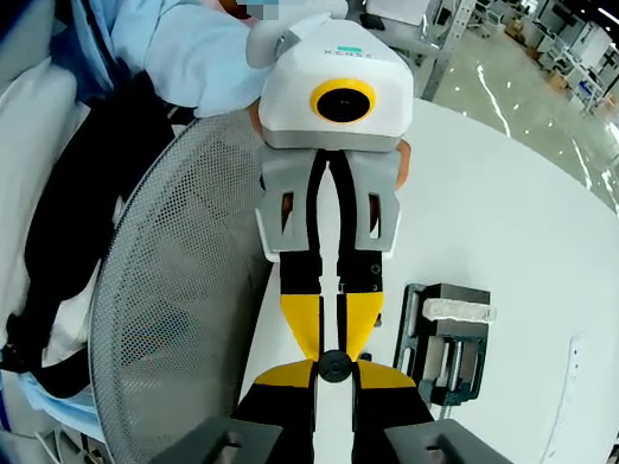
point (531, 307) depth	0.276m.
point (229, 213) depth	0.293m.
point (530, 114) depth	1.713m.
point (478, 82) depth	1.833m.
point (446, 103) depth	1.641m.
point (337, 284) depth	0.302m.
